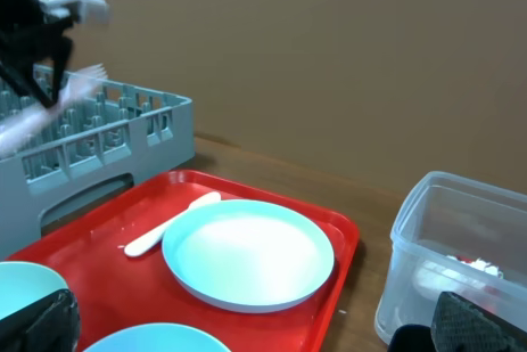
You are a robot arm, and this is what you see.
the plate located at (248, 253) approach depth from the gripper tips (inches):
10.5
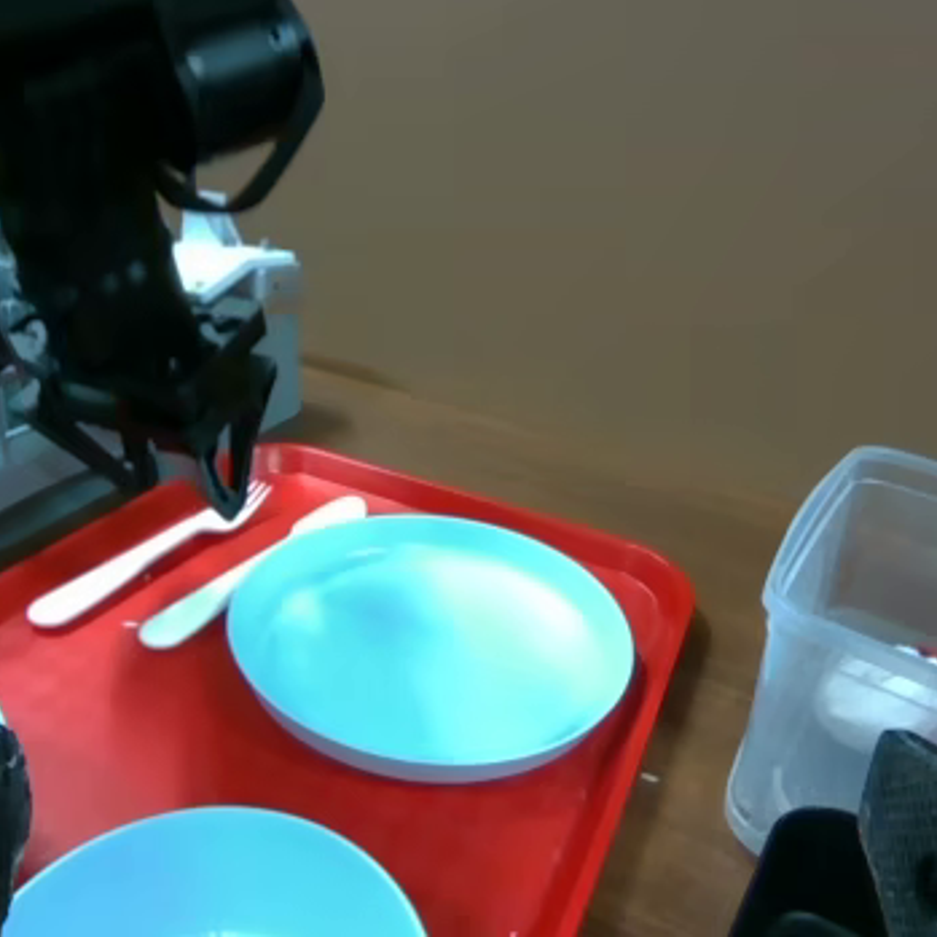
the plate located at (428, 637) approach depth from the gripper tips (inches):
10.6
